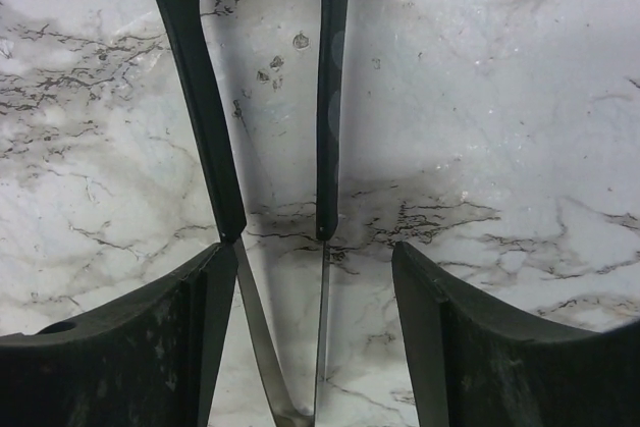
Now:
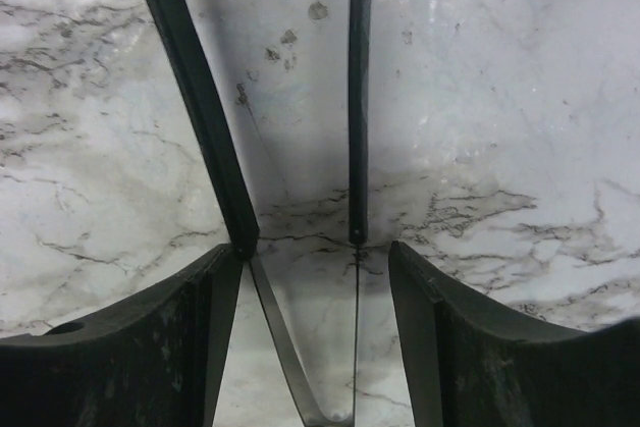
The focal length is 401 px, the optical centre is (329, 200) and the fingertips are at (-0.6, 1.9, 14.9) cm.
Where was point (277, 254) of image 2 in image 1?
[264, 250]
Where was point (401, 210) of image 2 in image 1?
[374, 215]
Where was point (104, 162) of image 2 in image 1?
[125, 162]
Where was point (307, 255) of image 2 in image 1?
[290, 252]
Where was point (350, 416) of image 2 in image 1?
[313, 411]
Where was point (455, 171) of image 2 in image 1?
[422, 182]
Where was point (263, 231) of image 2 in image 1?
[252, 228]
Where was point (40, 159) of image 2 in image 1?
[76, 157]
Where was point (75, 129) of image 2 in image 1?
[104, 134]
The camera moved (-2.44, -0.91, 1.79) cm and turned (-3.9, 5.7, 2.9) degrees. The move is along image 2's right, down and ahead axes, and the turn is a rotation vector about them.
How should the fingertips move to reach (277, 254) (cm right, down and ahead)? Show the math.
Match in image 1: (264, 250)
Lens distortion: small
Without the rotation = (264, 250) rotated by (3.9, -5.7, -2.9) degrees = (225, 228)
Disparity in x = 225 − 277 = -52 px
Pixels from centre = 225 − 329 = -104 px
Depth = (focal length × move right − pixels from centre × move ahead) / disparity = (401 × (-2.44) − (-104) × 1.79) / (-52) = (-978.44 − (-186.16)) / (-52) = -792.28 / (-52) = 15.2 cm
Right of the camera = (x − centre x) × depth / focal length = (277 − 329) × 15.2 / 401 = -2.0 cm
Down from the camera = (y − centre y) × depth / focal length = (254 − 200) × 15.2 / 401 = 2.0 cm
Offset = (right, down, depth) − fingertips = (-2.0, 2.0, 15.2) − (-0.6, 1.9, 14.9) = (-1.4, 0.1, 0.3) cm
Between the fingers? yes
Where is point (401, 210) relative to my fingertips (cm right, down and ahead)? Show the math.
Match in image 1: (374, 215)
Lens distortion: small
Without the rotation = (374, 215) rotated by (3.9, -5.7, -2.9) degrees = (334, 186)
Disparity in x = 334 − 401 = -67 px
Pixels from centre = 334 − 329 = 5 px
Depth = (focal length × move right − pixels from centre × move ahead) / disparity = (401 × (-2.44) − 5 × 1.79) / (-67) = (-978.44 − 8.95) / (-67) = -987.39 / (-67) = 14.7 cm
Right of the camera = (x − centre x) × depth / focal length = (401 − 329) × 14.7 / 401 = 2.6 cm
Down from the camera = (y − centre y) × depth / focal length = (210 − 200) × 14.7 / 401 = 0.4 cm
Offset = (right, down, depth) − fingertips = (2.6, 0.4, 14.7) − (-0.6, 1.9, 14.9) = (3.2, -1.5, -0.2) cm
Between the fingers? maybe
